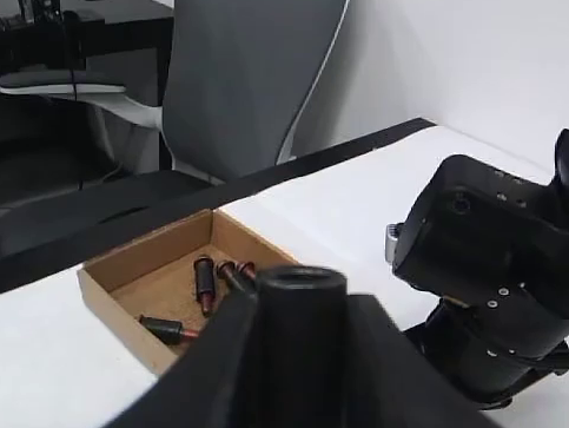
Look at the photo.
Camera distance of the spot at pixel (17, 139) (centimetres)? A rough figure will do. 214
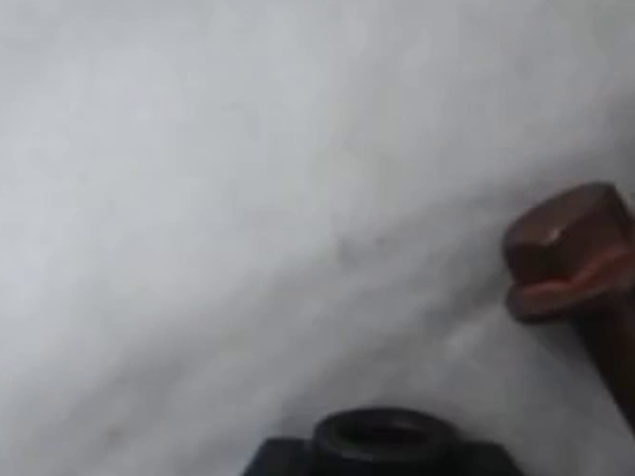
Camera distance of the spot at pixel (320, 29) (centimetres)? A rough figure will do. 11
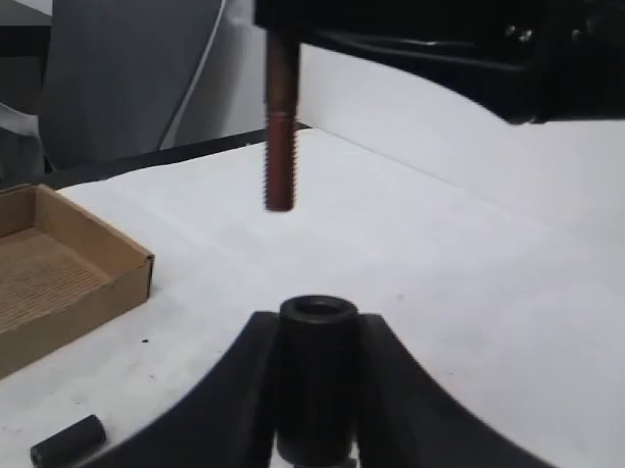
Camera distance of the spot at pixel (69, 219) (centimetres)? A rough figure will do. 43
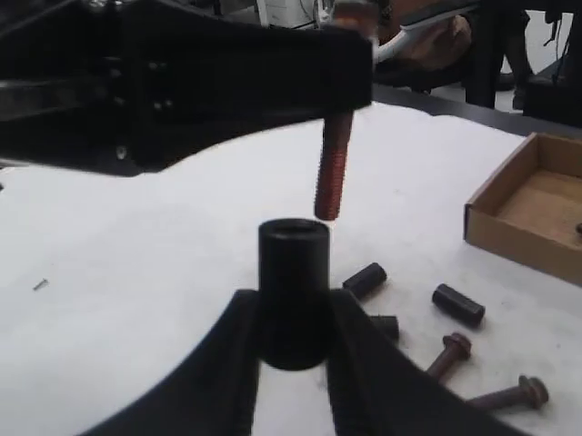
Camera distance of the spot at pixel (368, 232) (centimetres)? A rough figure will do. 43
